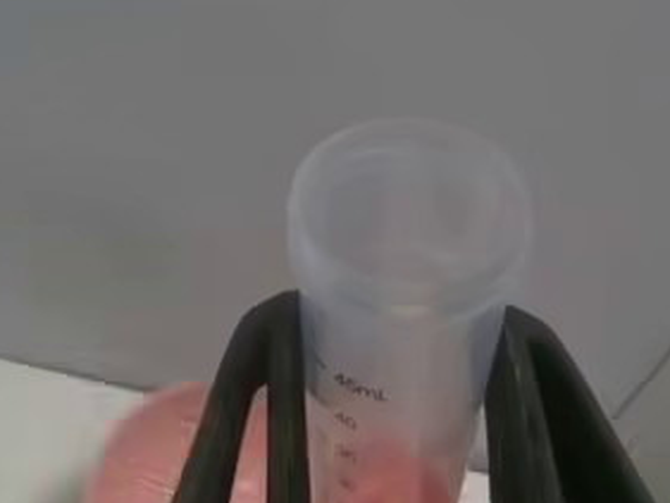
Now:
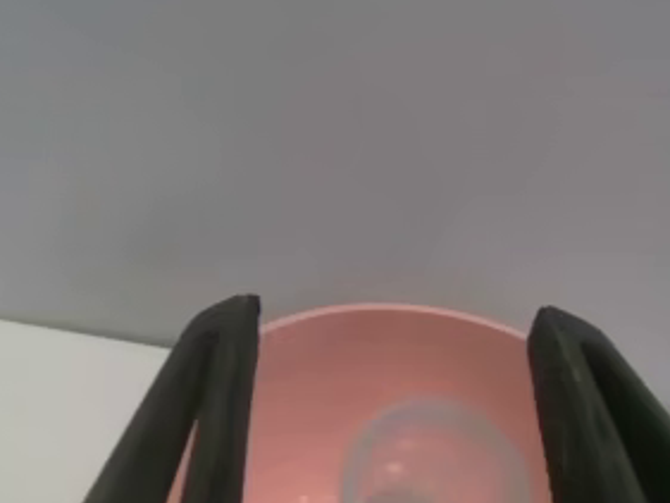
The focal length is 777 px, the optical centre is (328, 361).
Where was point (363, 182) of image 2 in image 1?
[243, 285]
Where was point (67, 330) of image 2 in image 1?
[5, 359]
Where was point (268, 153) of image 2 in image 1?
[178, 260]
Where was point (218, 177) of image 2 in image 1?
[139, 270]
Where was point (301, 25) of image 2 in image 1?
[210, 186]
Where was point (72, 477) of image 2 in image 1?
[12, 478]
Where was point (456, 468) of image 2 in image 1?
hidden
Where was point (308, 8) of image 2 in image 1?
[216, 178]
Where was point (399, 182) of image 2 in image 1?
[268, 288]
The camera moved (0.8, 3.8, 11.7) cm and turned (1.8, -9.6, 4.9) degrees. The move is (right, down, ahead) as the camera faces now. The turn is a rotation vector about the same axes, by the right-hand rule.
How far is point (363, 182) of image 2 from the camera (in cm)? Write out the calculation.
In image 1: (243, 285)
Lens distortion: small
With the camera's turn undone = (243, 285) rotated by (-1.8, 9.6, -4.9) degrees = (368, 312)
Shift in y = 312 − 182 = 130 px
Pixels from centre = 312 − 361 = -49 px
Depth = (focal length × move down − pixels from centre × move ahead) / shift = (777 × 3.8 − (-49) × 11.7) / 130 = (2952.6 − (-573.3)) / 130 = 3525.9 / 130 = 27.1 cm
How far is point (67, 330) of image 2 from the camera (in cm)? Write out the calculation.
In image 1: (5, 359)
Lens distortion: small
With the camera's turn undone = (5, 359) rotated by (-1.8, 9.6, -4.9) degrees = (151, 404)
Shift in x = 151 − 67 = 84 px
Pixels from centre = 151 − 328 = -177 px
Depth = (focal length × move right − pixels from centre × move ahead) / shift = (777 × 0.8 − (-177) × 11.7) / 84 = (621.6 − (-2070.9)) / 84 = 2692.5 / 84 = 32.1 cm
